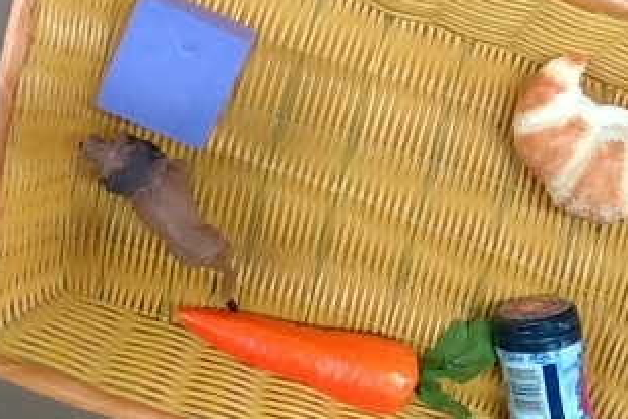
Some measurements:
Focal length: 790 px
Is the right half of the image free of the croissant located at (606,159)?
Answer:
no
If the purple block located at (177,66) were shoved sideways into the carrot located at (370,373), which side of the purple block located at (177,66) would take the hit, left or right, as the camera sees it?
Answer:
right
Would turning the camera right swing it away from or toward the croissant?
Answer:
toward
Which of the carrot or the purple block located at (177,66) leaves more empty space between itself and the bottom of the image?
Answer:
the purple block
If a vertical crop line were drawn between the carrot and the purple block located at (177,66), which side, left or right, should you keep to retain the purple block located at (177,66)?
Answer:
left
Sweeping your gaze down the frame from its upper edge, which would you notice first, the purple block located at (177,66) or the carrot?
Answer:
the purple block
